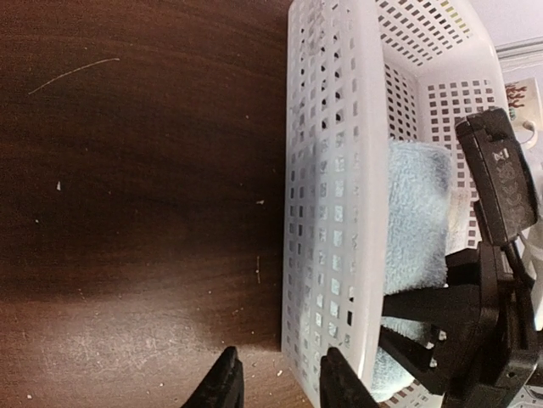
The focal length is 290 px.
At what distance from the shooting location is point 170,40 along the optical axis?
0.144m

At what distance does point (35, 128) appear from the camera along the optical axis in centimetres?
10.6

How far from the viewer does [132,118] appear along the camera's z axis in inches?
5.39

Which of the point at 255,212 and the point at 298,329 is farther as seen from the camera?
the point at 255,212

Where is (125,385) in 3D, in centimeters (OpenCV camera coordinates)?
(-9.2, 10.4, 13.4)

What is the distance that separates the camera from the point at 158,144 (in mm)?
146

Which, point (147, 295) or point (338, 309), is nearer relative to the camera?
point (338, 309)

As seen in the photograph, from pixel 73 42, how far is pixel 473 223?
34.7 centimetres

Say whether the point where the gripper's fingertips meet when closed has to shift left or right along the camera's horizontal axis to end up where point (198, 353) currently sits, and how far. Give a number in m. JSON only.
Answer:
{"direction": "left", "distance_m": 0.052}

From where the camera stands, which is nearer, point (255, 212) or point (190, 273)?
point (190, 273)

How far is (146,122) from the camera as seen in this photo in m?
0.142

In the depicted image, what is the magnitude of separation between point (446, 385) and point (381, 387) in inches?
2.00

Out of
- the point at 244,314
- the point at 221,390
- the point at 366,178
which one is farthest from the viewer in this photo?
the point at 244,314

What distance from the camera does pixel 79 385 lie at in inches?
4.63

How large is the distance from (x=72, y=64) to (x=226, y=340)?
0.629 feet

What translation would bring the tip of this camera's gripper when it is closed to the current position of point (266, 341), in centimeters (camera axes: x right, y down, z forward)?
(-1.0, 3.9, 9.7)

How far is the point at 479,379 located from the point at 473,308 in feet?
0.119

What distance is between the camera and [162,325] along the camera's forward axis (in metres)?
0.149

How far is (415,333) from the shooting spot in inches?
5.48

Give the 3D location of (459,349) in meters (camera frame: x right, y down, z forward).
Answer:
(0.079, 0.060, 0.098)

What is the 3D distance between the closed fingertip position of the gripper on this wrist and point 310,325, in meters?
0.050

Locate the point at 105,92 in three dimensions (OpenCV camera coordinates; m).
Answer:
(-0.094, -0.065, 0.127)

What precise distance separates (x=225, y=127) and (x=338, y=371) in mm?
146

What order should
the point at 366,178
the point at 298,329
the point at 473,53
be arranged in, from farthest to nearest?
the point at 473,53, the point at 298,329, the point at 366,178

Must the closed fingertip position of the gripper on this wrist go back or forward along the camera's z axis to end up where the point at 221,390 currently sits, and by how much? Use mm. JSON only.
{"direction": "back", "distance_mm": 27}

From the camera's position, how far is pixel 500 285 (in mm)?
108

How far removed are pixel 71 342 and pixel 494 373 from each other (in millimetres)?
209
